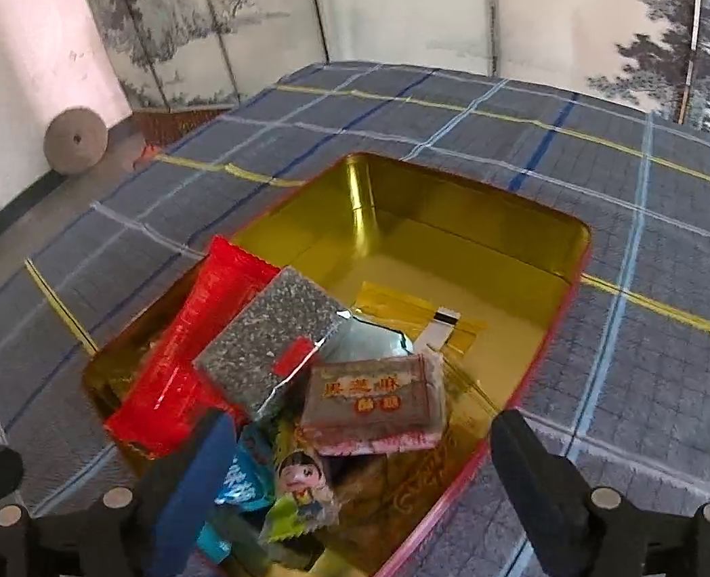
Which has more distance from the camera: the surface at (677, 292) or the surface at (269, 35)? I'd go with the surface at (269, 35).
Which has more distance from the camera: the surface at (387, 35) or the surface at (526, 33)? I'd go with the surface at (387, 35).
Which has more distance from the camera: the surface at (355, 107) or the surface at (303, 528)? I'd go with the surface at (355, 107).
